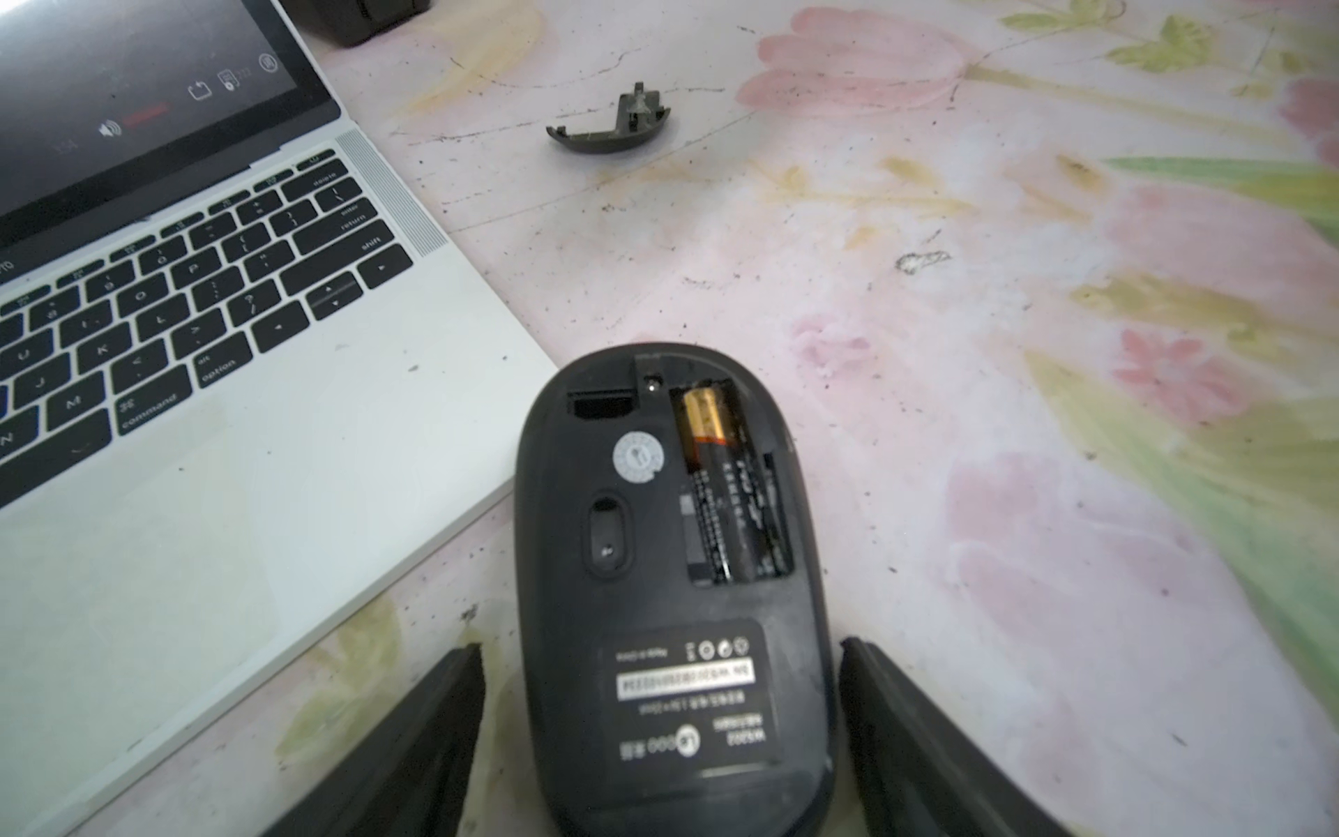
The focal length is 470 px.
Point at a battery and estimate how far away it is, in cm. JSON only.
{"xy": [724, 493], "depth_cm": 9.5}
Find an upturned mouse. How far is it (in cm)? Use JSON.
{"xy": [666, 564], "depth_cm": 8.9}
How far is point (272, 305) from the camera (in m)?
0.163
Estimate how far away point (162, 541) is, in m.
0.121
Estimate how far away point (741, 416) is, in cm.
10.3
